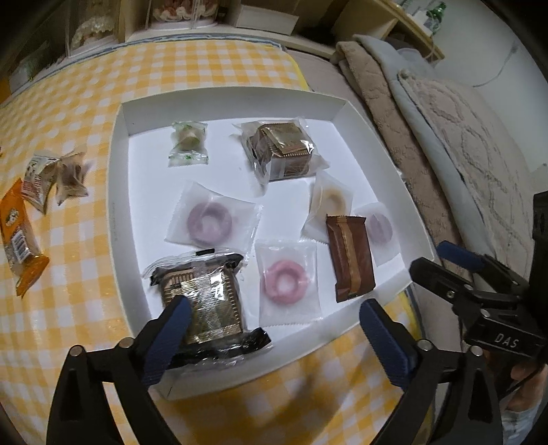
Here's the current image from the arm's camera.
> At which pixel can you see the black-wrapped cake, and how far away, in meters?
column 202, row 305, 0.142 m
